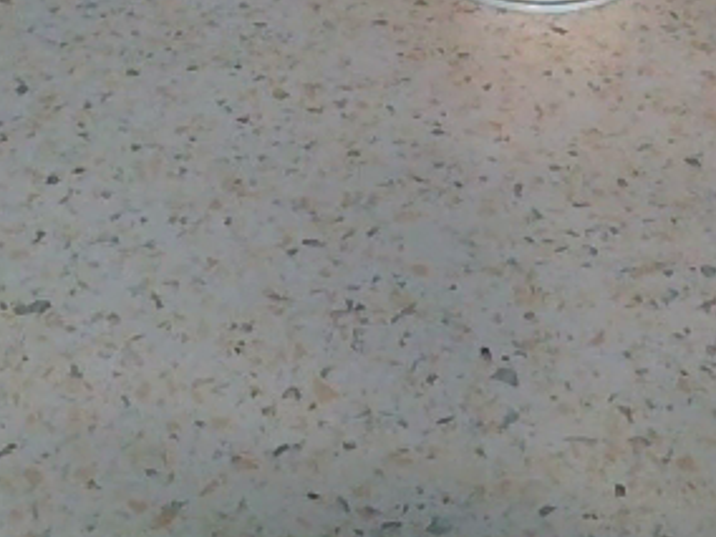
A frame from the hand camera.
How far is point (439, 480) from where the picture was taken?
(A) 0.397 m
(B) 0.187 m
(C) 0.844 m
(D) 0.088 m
B
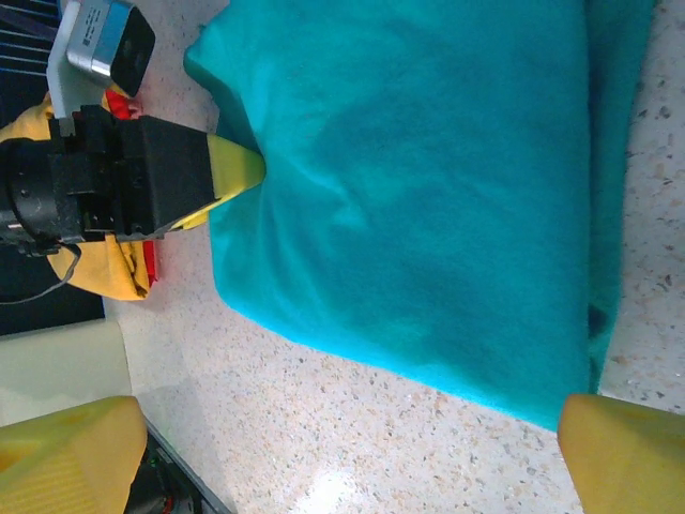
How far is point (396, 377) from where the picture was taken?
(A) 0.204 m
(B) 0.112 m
A
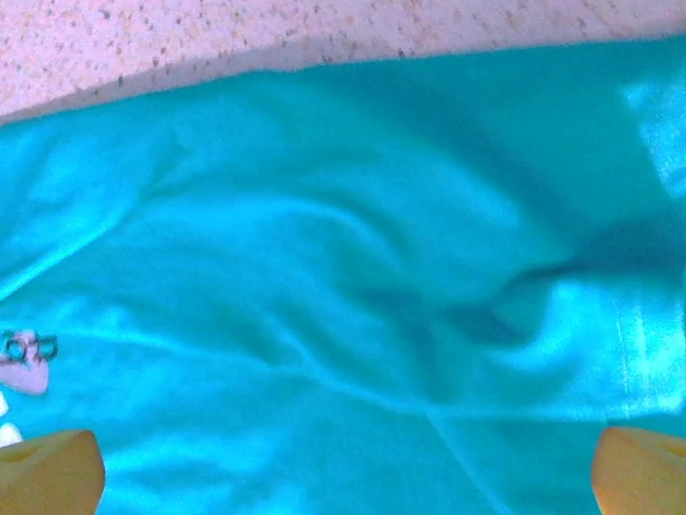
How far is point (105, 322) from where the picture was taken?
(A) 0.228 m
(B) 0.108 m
A
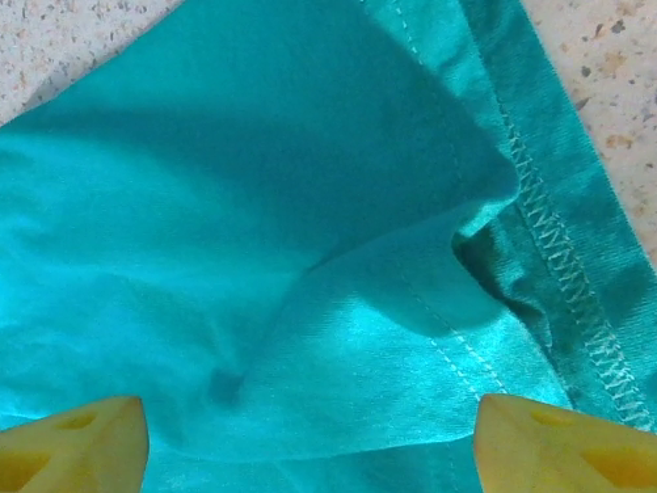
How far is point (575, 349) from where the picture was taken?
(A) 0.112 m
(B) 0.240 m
A
